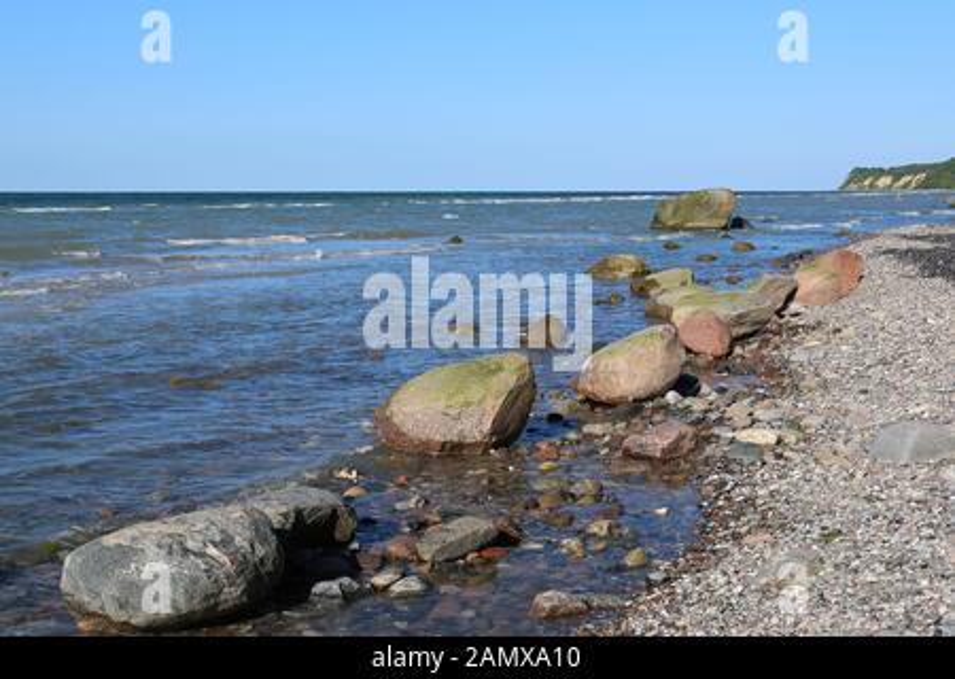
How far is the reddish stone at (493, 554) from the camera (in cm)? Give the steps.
Edge pixels: (477, 553), (509, 553)
Real size ≈ 27.2 cm
Apparent size = 509 - 477 = 32 px
Focal length ≈ 1040 px
Depth = focal length · real size / apparent size = 1040 · 27.2 / 32 = 884.0 cm
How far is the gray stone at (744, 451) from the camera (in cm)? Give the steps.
Edge pixels: (727, 450), (762, 457)
Real size ≈ 39.3 cm
Apparent size = √((762 - 727)² + (457 - 450)²) = 36 px
Depth = focal length · real size / apparent size = 1040 · 39.3 / 36 = 1135.3 cm
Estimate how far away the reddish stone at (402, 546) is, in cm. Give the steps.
Edge pixels: (384, 548), (416, 548)
Real size ≈ 26.8 cm
Apparent size = 416 - 384 = 32 px
Depth = focal length · real size / apparent size = 1040 · 26.8 / 32 = 871.0 cm
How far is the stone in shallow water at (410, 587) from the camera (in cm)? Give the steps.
Edge pixels: (387, 590), (427, 584)
Real size ≈ 31.3 cm
Apparent size = √((427 - 387)² + (590 - 584)²) = 40 px
Depth = focal length · real size / apparent size = 1040 · 31.3 / 40 = 813.8 cm
